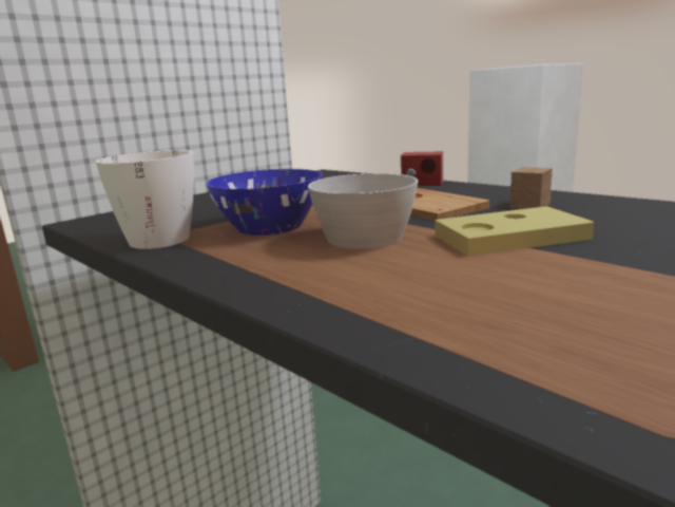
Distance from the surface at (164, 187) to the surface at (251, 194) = 0.088 m
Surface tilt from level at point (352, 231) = 72°
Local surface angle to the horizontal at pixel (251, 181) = 70°
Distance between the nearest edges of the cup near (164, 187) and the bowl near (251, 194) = 0.012 m
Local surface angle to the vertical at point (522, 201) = 0°
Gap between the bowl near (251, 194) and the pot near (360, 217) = 0.008 m
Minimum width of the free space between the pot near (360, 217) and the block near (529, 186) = 0.150 m
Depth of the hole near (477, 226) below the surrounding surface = 0.005 m
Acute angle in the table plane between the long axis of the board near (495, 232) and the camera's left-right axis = 13°
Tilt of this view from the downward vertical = 72°
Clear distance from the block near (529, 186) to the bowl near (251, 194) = 0.225 m
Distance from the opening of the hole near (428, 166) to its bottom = 0.037 m
